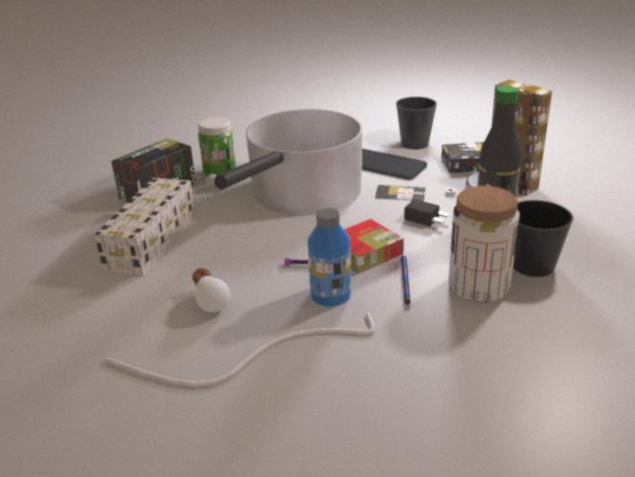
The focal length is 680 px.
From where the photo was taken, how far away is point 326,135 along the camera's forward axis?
49.67 inches

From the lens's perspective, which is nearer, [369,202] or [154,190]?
[154,190]

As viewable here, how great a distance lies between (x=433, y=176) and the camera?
1.248 metres

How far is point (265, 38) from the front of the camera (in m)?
2.164

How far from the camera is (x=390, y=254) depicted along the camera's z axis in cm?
100.1

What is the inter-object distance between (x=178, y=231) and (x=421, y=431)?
21.68 inches

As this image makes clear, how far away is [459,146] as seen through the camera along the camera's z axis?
128.7 cm

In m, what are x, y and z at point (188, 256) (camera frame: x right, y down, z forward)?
(-0.196, 0.028, 1.038)

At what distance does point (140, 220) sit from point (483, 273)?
503mm

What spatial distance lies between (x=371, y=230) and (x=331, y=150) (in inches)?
6.05

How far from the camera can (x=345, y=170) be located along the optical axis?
3.686 ft

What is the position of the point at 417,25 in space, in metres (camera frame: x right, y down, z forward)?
(0.332, -0.706, 2.238)

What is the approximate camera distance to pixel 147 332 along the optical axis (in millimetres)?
882

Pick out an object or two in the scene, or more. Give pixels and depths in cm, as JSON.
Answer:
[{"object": "cup", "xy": [540, 243], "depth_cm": 91.4}, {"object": "pot", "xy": [301, 171], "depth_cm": 109.4}, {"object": "bottle", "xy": [329, 260], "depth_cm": 87.6}, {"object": "jar", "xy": [482, 243], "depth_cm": 85.4}]

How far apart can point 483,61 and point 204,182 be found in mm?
977

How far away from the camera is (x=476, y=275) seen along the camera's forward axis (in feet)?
2.890

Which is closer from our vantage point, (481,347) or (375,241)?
(481,347)

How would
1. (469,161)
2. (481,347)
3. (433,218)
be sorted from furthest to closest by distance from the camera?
(469,161)
(433,218)
(481,347)
